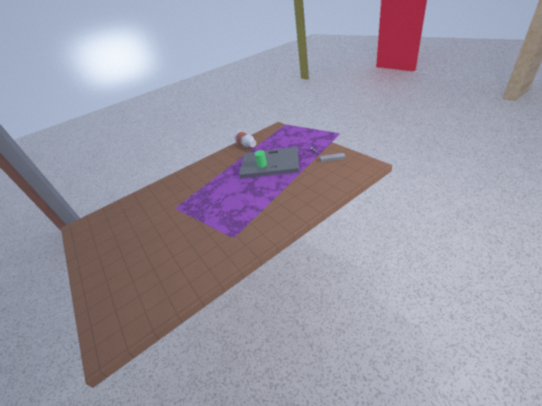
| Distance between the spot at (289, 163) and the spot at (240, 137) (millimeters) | 289 millimeters |
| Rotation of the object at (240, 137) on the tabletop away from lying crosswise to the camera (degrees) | 52° |
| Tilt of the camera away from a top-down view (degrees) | 50° |
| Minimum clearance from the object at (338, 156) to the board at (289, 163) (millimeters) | 79 millimeters |
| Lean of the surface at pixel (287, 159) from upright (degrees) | 90° |
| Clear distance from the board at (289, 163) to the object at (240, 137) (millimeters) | 47 millimeters |
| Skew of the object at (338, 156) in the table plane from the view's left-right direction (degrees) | 1° |
